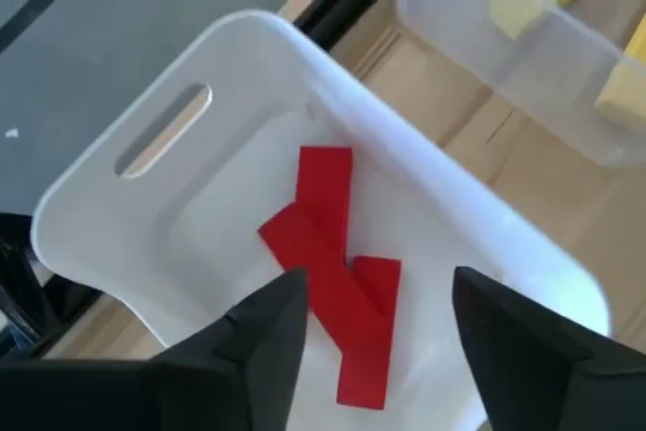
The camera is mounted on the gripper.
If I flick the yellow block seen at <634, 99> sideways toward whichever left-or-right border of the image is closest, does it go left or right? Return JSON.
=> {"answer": "right"}
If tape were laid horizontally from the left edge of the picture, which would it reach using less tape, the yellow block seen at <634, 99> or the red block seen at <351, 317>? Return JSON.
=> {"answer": "the red block"}
